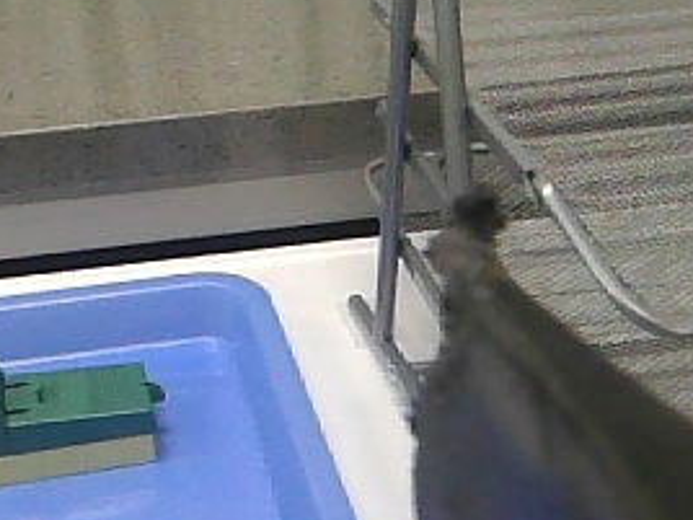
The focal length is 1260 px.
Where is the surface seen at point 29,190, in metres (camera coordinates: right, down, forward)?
(-0.190, -0.040, 0.751)

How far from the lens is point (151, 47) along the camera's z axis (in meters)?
0.864

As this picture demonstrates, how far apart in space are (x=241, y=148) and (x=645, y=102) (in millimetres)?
261

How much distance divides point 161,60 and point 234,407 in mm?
289

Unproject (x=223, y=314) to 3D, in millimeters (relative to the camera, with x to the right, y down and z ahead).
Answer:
(-67, 30, 697)

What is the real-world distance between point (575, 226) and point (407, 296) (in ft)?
1.017

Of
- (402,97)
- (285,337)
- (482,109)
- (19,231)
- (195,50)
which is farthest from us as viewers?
(195,50)

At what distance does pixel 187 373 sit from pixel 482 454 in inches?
22.69

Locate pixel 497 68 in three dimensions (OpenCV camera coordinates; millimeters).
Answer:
(75, -95, 636)

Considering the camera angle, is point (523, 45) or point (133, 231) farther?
point (133, 231)

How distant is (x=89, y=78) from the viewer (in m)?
0.808

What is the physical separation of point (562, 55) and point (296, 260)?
221 mm

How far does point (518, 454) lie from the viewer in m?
0.101

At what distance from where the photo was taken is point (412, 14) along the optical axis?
0.548m

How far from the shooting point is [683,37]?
0.673 meters

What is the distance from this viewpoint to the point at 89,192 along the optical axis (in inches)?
29.95

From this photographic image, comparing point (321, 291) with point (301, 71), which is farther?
point (301, 71)

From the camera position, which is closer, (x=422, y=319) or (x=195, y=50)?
(x=422, y=319)

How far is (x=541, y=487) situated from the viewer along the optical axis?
0.319 feet

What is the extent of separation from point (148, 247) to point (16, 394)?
208 millimetres

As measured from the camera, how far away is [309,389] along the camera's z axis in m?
0.668

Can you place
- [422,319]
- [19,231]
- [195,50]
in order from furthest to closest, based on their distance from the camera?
1. [195,50]
2. [19,231]
3. [422,319]

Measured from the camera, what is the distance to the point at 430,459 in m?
0.119
